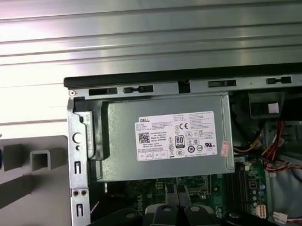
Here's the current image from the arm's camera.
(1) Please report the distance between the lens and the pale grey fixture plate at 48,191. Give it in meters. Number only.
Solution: 0.375
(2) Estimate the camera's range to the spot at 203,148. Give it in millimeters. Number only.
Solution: 215
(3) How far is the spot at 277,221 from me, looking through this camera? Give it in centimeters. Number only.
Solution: 34.6
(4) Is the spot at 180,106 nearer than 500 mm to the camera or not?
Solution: Yes.
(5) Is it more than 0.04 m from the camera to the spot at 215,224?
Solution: Yes.
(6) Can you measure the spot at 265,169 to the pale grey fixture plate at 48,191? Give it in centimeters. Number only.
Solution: 34.8
